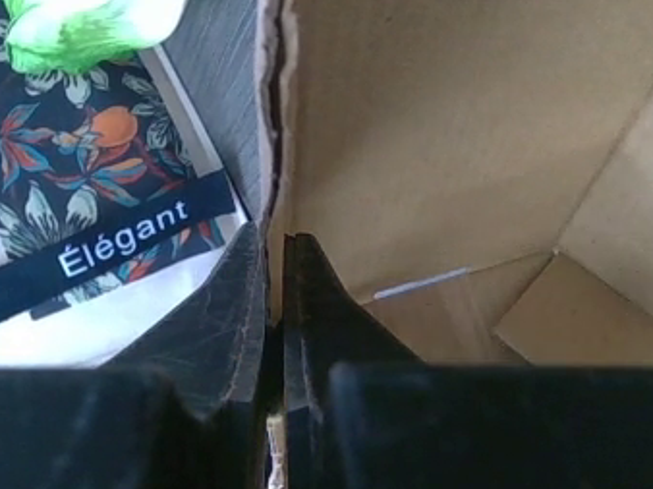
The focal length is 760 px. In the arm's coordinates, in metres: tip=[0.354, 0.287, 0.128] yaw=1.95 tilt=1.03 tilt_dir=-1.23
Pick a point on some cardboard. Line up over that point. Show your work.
Cardboard: pixel (582, 18)
Spot straight below the gripper: (548, 117)
Error right in the image ≈ 0.001 m
Error up in the image ≈ 0.029 m
Image right, in the arm's axes = (cos(yaw), sin(yaw)) = (cos(1.95), sin(1.95)) = (-0.370, 0.929)
Image up, in the arm's axes = (-sin(yaw), cos(yaw)) = (-0.929, -0.370)
Move = error right × image right + error up × image up = 0.001 × (-0.370, 0.929) + 0.029 × (-0.929, -0.370) = (-0.027, -0.010) m
Target = tip + move = (0.354, 0.287) + (-0.027, -0.010) = (0.327, 0.277) m
Length of the move = √((-0.027)² + (-0.010)²) = 0.029 m
Lined up to begin with (within 0.02 m)? 0.029 ≥ 0.02, so no
